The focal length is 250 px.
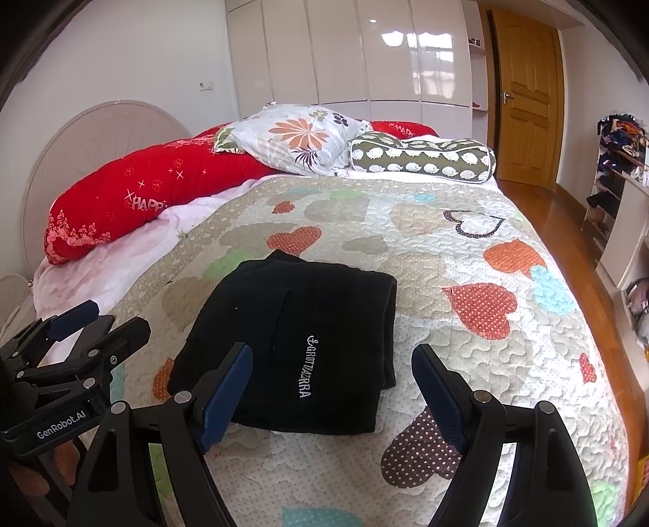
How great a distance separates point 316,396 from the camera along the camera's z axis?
0.163 meters

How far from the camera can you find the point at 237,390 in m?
0.088

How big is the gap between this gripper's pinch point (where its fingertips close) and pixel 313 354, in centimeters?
6.9

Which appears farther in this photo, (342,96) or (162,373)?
(342,96)

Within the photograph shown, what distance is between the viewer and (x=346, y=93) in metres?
1.640

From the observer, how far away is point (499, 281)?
26.6 centimetres

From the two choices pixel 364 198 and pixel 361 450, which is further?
pixel 364 198

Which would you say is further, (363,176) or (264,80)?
(264,80)

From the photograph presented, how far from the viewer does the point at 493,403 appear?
63mm

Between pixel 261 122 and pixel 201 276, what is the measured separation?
0.569m

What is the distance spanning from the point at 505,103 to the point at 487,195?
2320mm

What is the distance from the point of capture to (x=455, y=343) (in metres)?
0.216

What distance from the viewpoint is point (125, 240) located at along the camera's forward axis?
0.577 m

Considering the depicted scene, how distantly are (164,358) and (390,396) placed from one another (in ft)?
0.822

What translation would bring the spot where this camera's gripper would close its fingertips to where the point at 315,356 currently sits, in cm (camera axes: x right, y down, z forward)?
(-1.3, 2.5, 6.1)

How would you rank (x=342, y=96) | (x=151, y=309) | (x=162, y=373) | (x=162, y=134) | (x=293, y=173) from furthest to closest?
(x=342, y=96)
(x=162, y=134)
(x=293, y=173)
(x=151, y=309)
(x=162, y=373)

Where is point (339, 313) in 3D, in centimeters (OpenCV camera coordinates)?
(0.7, 2.9, 21.6)

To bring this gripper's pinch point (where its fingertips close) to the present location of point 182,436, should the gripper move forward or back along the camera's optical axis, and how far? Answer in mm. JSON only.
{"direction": "back", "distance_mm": 78}

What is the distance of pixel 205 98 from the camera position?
1.515 meters

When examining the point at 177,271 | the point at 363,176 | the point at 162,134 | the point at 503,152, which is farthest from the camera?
the point at 503,152

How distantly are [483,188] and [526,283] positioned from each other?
0.415 meters

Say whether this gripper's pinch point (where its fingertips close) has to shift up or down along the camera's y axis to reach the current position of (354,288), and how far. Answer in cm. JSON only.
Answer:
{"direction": "up", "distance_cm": 2.8}

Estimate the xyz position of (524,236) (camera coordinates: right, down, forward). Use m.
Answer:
(0.337, -0.076, 0.335)

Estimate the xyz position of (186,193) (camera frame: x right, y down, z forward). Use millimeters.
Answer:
(-441, -263, 641)

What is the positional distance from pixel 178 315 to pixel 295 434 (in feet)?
0.751

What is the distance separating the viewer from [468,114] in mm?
1454

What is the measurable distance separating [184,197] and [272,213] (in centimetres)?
38.5
